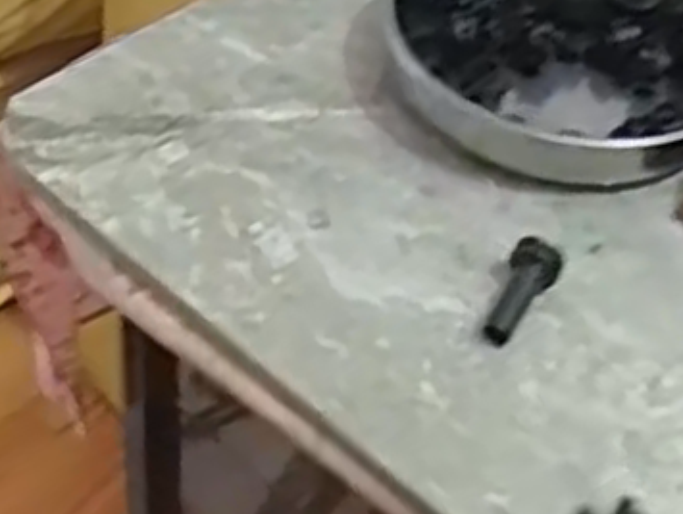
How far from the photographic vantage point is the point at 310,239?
0.465 metres

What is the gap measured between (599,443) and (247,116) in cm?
18.6

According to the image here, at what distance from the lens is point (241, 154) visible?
1.619 feet

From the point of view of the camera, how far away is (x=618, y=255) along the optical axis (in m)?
0.475

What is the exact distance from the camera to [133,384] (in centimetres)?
66.2

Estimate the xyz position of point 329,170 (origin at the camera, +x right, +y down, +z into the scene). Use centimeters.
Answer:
(-0.4, -3.3, 49.3)

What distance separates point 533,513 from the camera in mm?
394

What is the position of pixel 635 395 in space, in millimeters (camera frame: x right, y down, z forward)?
(93, 44, 431)

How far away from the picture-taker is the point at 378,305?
1.452 ft

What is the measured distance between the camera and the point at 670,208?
490 mm

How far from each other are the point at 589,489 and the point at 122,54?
25.6cm

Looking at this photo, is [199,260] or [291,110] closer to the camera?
[199,260]

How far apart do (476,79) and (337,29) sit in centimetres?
6.8

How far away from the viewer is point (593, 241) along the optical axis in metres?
0.477

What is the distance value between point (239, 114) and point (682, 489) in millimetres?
214

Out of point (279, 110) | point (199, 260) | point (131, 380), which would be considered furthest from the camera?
point (131, 380)

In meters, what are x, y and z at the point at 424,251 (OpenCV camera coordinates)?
(0.029, -0.002, 0.461)

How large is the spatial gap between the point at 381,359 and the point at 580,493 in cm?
7.3

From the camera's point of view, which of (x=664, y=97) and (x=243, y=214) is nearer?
(x=243, y=214)

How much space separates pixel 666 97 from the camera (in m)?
0.521

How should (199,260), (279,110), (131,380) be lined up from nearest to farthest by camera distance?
(199,260) < (279,110) < (131,380)
